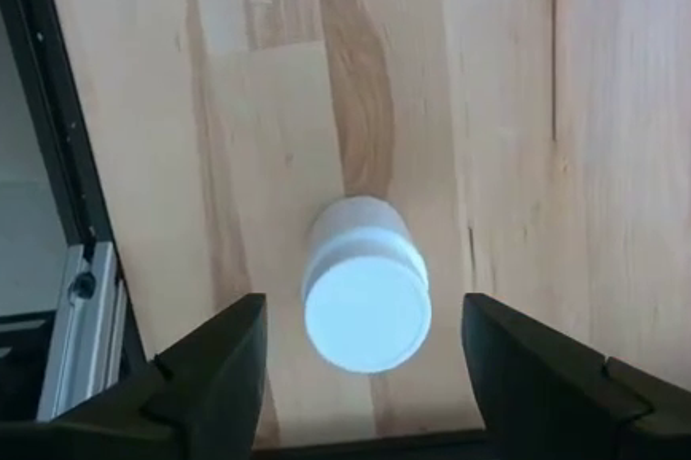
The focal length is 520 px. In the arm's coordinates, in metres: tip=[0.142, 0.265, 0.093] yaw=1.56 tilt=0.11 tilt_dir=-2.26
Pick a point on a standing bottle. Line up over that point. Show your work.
Standing bottle: at (359, 223)
Going straight down, the gripper lands at: (375, 271)
Gap right in the picture ≈ -0.006 m
Gap up in the picture ≈ 0.004 m
Picture right, in the arm's axes = (cos(yaw), sin(yaw)) = (cos(1.56), sin(1.56)) = (0.011, 1.000)
Picture up, in the arm's axes = (-sin(yaw), cos(yaw)) = (-1.000, 0.011)
Move = gap right · picture right + gap up · picture up = -0.006 · (0.011, 1.000) + 0.004 · (-1.000, 0.011) = (-0.004, -0.006) m
Target = tip + move = (0.142, 0.265) + (-0.004, -0.006) = (0.138, 0.259) m
Length of the move = √((-0.004)² + (-0.006)²) = 0.007 m
Already lined up (within 0.02 m)? 0.007 < 0.02, so yes
